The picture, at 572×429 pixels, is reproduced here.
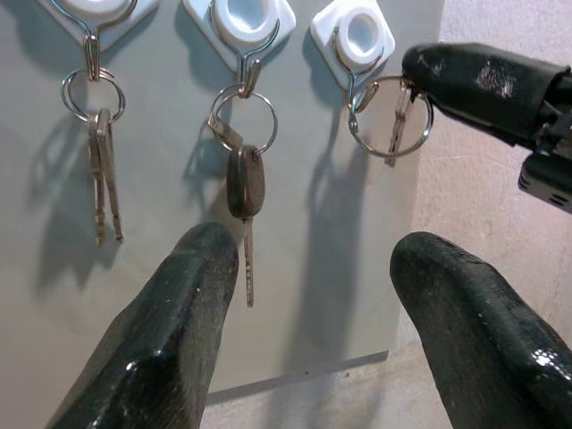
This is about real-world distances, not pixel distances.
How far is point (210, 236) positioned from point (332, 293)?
0.172m

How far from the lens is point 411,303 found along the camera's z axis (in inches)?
3.75

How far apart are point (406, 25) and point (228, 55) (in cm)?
11.3

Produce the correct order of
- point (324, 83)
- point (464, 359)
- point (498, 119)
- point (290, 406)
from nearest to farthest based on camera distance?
point (464, 359) → point (498, 119) → point (324, 83) → point (290, 406)

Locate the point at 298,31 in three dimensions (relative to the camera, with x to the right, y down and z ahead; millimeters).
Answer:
(4, -94, 188)

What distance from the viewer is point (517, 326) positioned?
0.060 meters

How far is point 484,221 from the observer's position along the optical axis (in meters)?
0.318

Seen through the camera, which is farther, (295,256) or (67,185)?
(295,256)

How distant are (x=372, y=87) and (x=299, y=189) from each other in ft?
0.229

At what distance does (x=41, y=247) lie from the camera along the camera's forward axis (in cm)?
16.4

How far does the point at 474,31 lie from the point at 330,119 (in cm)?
14.1

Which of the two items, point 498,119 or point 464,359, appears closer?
point 464,359

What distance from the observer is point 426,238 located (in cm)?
9.2

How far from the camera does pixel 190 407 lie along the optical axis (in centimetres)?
6.6

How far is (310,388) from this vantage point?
27.1cm

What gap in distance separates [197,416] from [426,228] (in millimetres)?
247

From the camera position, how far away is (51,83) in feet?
0.485

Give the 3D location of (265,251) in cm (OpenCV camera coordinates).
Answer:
(-1.4, 2.2, 21.6)

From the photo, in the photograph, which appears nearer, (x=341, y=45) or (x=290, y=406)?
(x=341, y=45)

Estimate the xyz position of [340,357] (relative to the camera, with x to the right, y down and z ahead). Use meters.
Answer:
(0.039, 0.109, 0.276)

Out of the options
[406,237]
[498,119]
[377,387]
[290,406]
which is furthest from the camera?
[377,387]

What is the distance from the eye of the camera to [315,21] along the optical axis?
0.186m

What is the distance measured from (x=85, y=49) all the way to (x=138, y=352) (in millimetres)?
136
